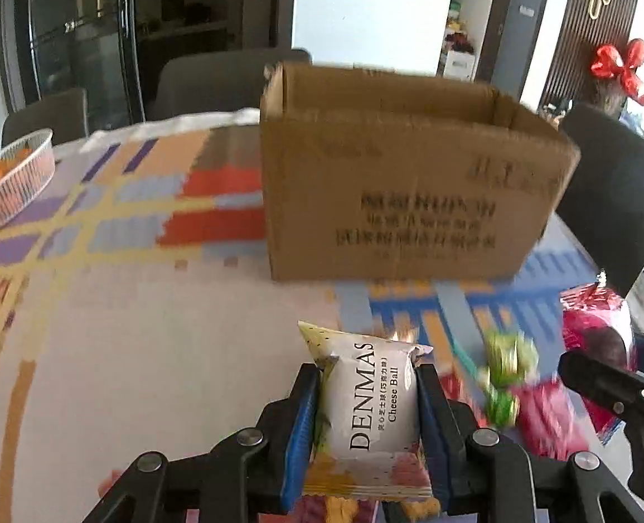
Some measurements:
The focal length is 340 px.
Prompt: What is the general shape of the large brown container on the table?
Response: Rectangular, box-like.

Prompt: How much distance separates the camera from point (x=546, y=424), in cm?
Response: 17.9 centimeters.

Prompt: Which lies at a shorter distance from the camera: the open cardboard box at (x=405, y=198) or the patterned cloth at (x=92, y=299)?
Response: The open cardboard box.

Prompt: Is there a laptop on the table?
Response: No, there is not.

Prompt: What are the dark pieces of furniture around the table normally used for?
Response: Sitting on.

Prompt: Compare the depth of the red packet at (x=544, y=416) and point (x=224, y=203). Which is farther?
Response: Point (x=224, y=203).

